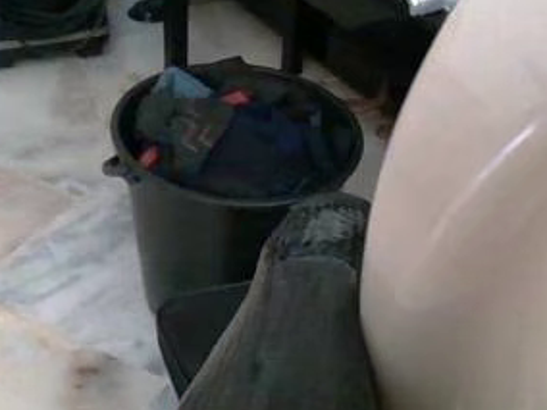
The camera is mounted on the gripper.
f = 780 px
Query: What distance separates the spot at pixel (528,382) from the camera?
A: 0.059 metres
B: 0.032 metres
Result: A
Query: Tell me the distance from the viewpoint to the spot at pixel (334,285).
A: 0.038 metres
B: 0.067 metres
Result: B
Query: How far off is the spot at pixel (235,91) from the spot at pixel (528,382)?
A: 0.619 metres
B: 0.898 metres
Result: B
